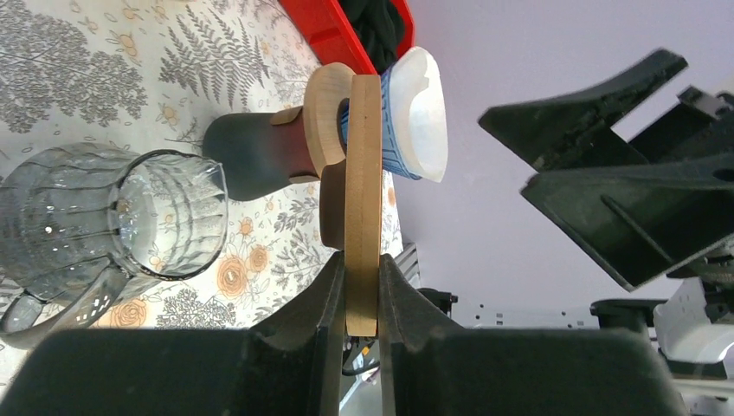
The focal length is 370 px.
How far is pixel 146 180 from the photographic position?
202mm

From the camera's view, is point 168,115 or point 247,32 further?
point 247,32

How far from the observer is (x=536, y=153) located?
248mm

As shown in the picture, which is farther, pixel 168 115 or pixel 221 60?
pixel 221 60

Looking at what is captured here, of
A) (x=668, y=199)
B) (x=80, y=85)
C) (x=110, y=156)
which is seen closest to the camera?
(x=668, y=199)

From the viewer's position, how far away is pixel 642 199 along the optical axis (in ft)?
0.56

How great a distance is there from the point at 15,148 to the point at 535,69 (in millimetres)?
780

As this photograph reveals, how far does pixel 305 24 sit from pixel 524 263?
25.10 inches

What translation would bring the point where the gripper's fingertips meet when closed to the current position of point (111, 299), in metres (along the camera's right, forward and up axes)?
(-0.129, 0.038, -0.026)

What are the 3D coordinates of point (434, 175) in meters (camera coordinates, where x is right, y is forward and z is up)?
(0.052, 0.300, 0.029)

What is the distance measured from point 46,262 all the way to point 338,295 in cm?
19.7

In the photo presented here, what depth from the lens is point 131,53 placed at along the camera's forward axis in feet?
0.97

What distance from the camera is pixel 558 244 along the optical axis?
30.47 inches

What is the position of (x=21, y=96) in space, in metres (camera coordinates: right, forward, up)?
(-0.217, 0.230, 0.072)

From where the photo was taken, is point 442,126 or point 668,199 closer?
point 668,199

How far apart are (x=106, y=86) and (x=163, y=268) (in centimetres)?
16.6

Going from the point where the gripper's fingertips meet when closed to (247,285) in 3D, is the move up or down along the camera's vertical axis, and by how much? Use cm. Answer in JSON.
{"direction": "down", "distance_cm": 5.8}

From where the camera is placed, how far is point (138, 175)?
0.19m

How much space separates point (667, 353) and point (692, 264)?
0.896 ft

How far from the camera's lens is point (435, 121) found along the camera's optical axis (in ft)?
1.03

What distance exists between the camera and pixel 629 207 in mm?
173

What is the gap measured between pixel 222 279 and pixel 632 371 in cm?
37.2

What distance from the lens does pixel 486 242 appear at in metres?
0.83

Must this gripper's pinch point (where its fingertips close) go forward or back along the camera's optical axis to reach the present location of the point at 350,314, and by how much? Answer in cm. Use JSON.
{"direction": "back", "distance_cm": 2.3}

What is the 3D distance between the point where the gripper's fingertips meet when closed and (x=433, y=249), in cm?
74.9

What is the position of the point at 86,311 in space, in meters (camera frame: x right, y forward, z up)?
(-0.137, 0.178, -0.048)

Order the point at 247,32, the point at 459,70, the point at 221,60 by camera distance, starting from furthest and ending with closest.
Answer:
the point at 459,70, the point at 247,32, the point at 221,60
